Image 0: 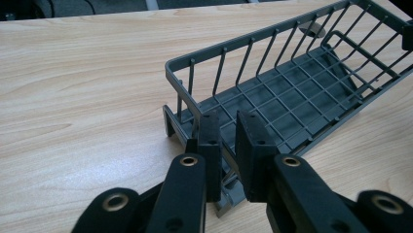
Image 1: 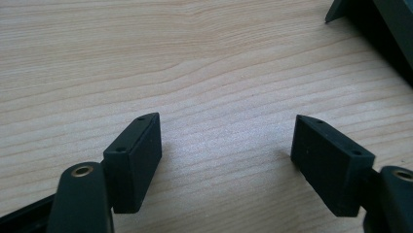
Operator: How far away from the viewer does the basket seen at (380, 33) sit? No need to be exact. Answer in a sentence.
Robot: In this image, the depth of the basket seen at (380, 33) is roughly 158 millimetres.
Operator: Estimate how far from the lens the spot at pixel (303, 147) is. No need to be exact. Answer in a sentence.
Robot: From the viewpoint of this photo, the spot at pixel (303, 147) is 87 millimetres away.
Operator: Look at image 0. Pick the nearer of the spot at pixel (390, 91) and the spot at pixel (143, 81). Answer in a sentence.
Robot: In the depth comparison of the spot at pixel (390, 91) and the spot at pixel (143, 81), the closer one is the spot at pixel (143, 81).
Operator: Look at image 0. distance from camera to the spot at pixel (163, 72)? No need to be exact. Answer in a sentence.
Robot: In camera coordinates, the spot at pixel (163, 72) has a depth of 265 millimetres.
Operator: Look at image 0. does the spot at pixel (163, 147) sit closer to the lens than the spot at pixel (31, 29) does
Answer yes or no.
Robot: Yes.
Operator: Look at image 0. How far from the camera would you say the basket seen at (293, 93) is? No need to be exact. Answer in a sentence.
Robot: The basket seen at (293, 93) sits 247 millimetres from the camera.
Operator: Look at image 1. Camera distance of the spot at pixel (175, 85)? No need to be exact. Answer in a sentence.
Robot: From the lens, the spot at pixel (175, 85) is about 133 millimetres away.
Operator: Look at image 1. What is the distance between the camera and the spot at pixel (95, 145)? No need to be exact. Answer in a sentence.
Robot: Along the camera's viewing axis, the spot at pixel (95, 145) is 114 millimetres out.
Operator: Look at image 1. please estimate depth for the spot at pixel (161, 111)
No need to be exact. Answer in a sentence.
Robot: Judging by eye, the spot at pixel (161, 111) is 124 millimetres from the camera.
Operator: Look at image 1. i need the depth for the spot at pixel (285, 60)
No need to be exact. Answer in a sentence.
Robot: From the lens, the spot at pixel (285, 60) is about 144 millimetres away.
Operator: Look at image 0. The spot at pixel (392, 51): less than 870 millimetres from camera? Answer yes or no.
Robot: Yes.
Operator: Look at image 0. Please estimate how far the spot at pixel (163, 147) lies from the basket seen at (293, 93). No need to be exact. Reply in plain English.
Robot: Straight-line distance, the spot at pixel (163, 147) to the basket seen at (293, 93): 160 millimetres.
